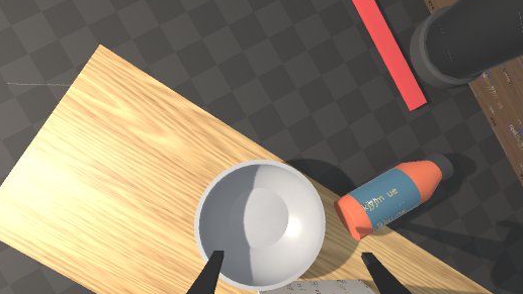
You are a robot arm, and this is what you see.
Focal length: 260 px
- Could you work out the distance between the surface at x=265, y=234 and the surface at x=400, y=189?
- 145 mm
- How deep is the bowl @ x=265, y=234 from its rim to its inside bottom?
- 37 mm
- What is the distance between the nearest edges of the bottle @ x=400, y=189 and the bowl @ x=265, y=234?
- 21 mm
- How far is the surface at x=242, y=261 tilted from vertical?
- 47 deg
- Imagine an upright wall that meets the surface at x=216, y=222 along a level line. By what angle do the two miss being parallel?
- 49 deg
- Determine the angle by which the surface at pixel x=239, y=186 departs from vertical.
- 53 deg
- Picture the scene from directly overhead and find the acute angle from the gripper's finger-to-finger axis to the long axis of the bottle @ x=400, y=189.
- 29 deg
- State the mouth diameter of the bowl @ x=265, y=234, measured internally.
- 115 mm
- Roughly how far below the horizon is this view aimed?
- 84 deg
